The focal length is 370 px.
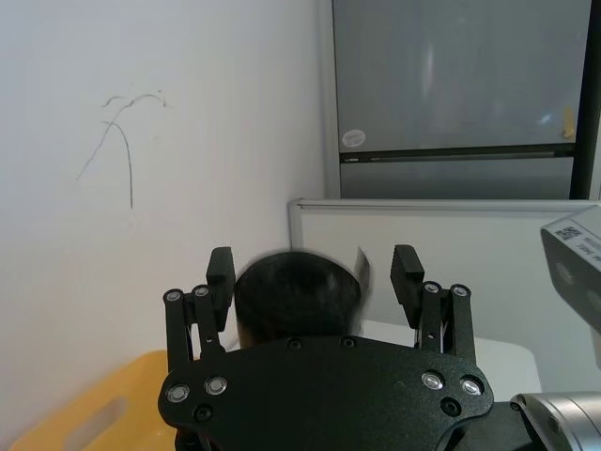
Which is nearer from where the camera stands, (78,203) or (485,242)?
(78,203)

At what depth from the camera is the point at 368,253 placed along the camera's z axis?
83.2 cm

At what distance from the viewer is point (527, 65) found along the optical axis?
2.766ft

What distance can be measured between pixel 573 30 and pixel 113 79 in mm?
933

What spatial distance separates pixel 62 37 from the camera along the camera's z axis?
0.351 metres

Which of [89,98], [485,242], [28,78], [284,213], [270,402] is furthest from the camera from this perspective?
[284,213]

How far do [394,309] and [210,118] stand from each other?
565 mm

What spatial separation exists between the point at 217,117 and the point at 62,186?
27.3 cm

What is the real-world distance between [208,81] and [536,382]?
26.04 inches

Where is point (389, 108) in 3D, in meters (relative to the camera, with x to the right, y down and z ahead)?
(0.241, -0.315, 0.989)

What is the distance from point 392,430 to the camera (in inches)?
3.63

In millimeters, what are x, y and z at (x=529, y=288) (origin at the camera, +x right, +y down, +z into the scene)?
(450, 124, 718)

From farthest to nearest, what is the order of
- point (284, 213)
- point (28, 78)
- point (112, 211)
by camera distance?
point (284, 213)
point (112, 211)
point (28, 78)

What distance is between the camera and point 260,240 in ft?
2.502

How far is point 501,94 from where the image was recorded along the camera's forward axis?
87.5 centimetres

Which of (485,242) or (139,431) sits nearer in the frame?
(139,431)

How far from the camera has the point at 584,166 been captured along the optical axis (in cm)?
82.8

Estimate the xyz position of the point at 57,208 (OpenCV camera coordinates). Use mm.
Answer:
(-246, -18, 372)

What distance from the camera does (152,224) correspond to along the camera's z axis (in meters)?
0.492

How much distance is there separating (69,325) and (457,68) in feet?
3.136

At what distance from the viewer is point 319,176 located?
3.418 ft

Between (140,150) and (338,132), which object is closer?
(140,150)

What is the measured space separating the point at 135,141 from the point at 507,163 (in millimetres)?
845
